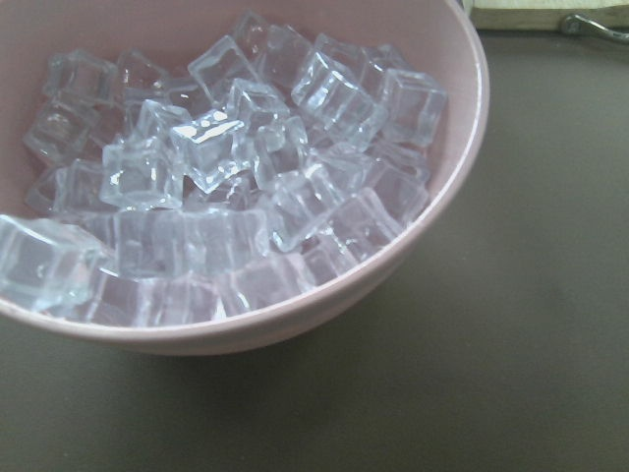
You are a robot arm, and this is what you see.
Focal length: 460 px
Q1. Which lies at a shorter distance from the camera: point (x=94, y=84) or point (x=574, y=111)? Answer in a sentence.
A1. Point (x=94, y=84) is nearer the lens.

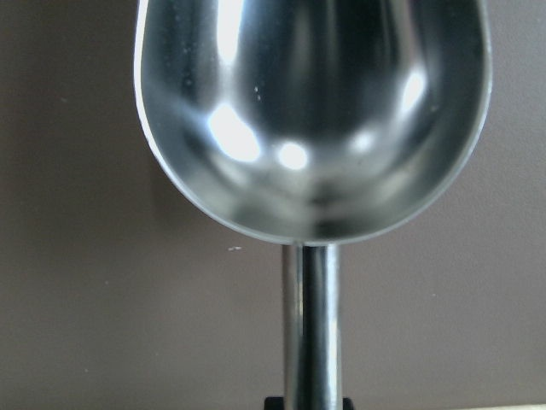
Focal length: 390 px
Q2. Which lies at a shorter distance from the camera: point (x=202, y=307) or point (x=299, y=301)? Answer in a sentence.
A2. Point (x=299, y=301) is nearer the lens.

